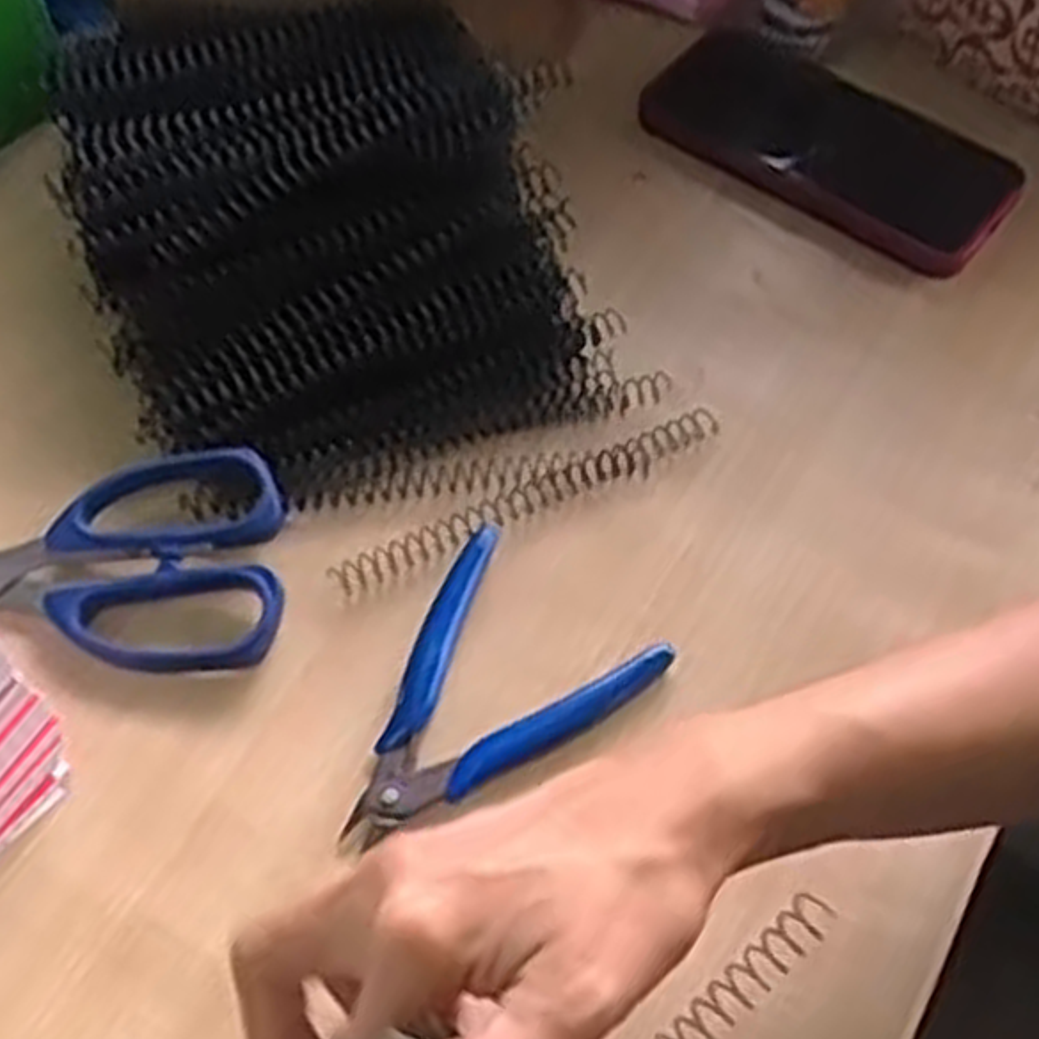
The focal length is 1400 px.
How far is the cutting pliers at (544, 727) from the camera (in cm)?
46.6
